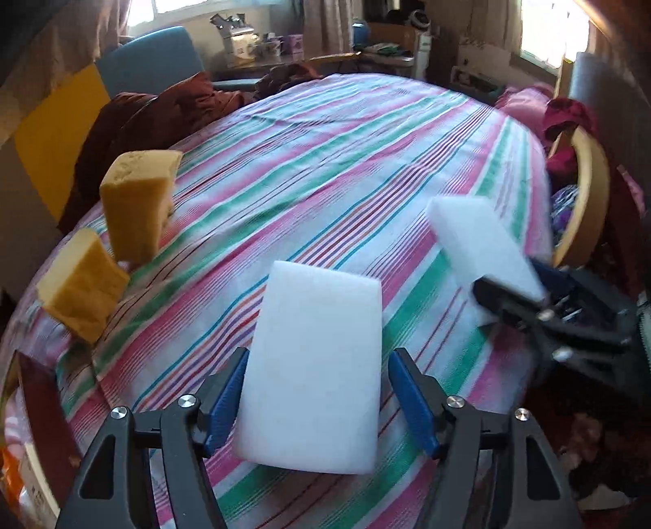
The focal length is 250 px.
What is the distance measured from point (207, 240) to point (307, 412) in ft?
0.524

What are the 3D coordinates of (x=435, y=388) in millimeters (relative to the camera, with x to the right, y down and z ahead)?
(44, 39, 82)

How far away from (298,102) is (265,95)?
0.163 metres

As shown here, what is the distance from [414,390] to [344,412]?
32mm

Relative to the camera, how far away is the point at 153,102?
0.235 metres

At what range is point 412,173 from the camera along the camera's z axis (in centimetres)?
22.9

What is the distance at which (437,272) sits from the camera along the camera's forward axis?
160 millimetres

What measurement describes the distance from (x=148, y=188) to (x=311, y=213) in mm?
134

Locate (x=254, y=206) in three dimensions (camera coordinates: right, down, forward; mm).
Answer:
(-59, -70, 213)

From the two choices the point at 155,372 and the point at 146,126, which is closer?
the point at 155,372

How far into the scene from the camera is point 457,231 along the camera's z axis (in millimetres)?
153

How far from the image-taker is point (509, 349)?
0.413ft

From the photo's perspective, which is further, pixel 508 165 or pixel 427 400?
pixel 508 165

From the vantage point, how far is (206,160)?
0.279 m

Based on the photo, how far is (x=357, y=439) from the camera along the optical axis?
0.296 ft

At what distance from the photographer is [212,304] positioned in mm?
157

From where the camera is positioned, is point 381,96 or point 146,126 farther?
point 381,96
